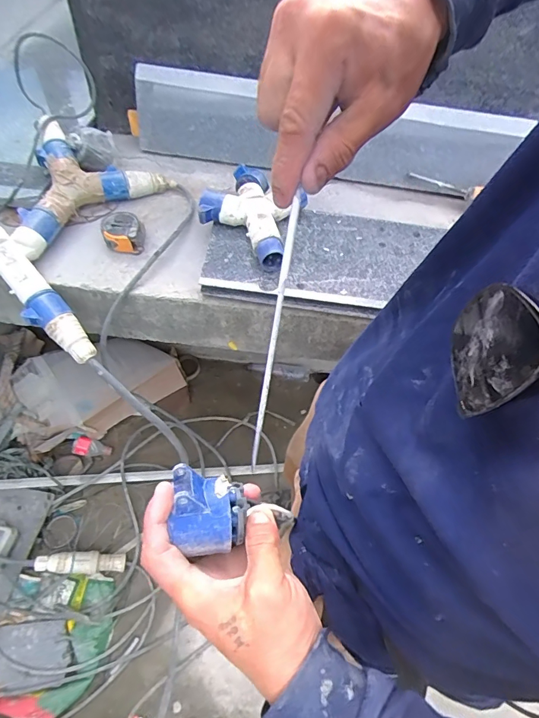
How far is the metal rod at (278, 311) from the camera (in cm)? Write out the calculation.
Edges: (299, 191), (252, 462)
True size ~ 16.2 cm
Size in the image = sqrt((299 - 252)**2 + (462 - 191)**2) = 275 px
Focal length ~ 420 px
Depth = focal length * true size / size in the image = 420 * 16.2 / 275 = 24.7 cm
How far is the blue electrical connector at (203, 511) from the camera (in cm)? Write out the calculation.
Edges: (187, 465), (187, 558)
True size ~ 6.1 cm
Size in the image = 558 - 465 = 93 px
Depth = focal length * true size / size in the image = 420 * 6.1 / 93 = 27.5 cm
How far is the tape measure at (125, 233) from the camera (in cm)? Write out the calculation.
Edges: (101, 232), (145, 232)
True size ~ 7.8 cm
Size in the image = 145 - 101 = 44 px
Depth = focal length * true size / size in the image = 420 * 7.8 / 44 = 74.5 cm
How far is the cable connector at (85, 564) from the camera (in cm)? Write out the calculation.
Edges: (33, 563), (126, 563)
True size ~ 24.3 cm
Size in the image = 126 - 33 = 93 px
Depth = focal length * true size / size in the image = 420 * 24.3 / 93 = 109.7 cm
